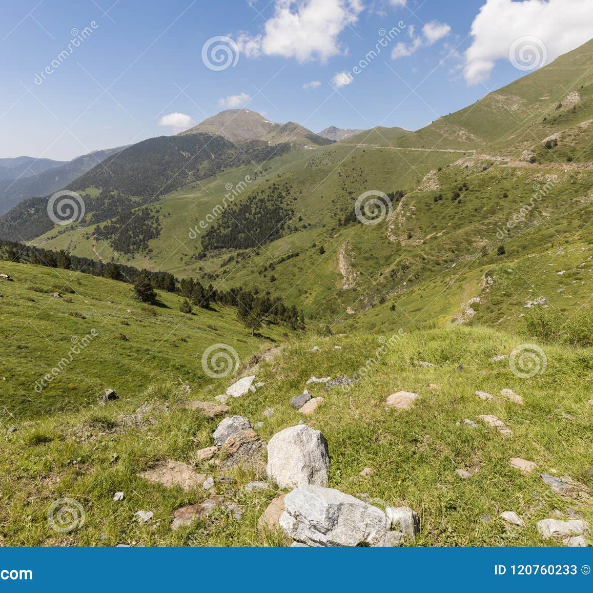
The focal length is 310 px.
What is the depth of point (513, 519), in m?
4.594
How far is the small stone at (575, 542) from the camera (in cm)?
407.8
